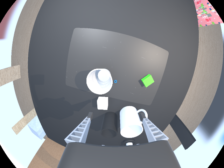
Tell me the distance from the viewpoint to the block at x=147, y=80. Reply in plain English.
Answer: The distance between the lens and the block at x=147, y=80 is 27.9 centimeters.
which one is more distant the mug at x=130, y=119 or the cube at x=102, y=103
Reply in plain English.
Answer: Measured from the camera, the farther of the mug at x=130, y=119 and the cube at x=102, y=103 is the cube.
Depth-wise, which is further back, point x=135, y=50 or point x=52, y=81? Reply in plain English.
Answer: Depth comparison of point x=135, y=50 and point x=52, y=81: the farther is point x=52, y=81.
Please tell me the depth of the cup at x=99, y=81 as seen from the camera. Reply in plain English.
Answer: Looking through the camera, the cup at x=99, y=81 is about 29.6 centimeters away.
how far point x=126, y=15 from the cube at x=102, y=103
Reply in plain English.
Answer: The distance from point x=126, y=15 to the cube at x=102, y=103 is 36.1 centimeters.
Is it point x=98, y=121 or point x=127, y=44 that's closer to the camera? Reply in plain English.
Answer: When point x=98, y=121 and point x=127, y=44 are compared by distance to the camera, the closer is point x=127, y=44.
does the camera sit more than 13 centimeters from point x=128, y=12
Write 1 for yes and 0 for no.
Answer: 1
